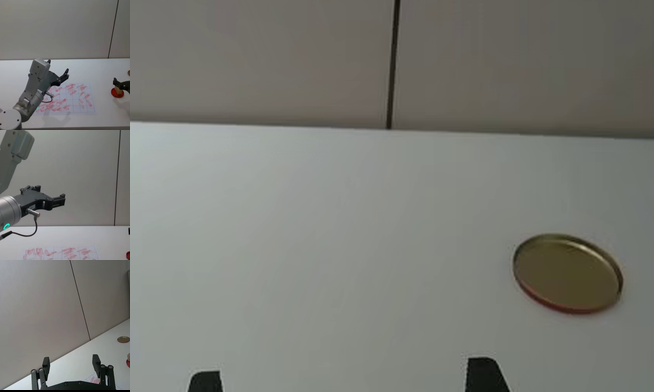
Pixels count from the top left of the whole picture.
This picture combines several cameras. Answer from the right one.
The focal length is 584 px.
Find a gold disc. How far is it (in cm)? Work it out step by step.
Pixel: (567, 273)
Edges: (514, 256), (620, 292)
Apparent size = sqrt((620 - 514)^2 + (292 - 256)^2) = 112 px
Physical size ≈ 6.3 cm
Distance from the camera = focal length * physical size / apparent size = 584 * 6.3 / 112 = 32.9 cm
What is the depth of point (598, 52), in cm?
40.8
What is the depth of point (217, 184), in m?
0.414
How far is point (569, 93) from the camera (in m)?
0.431
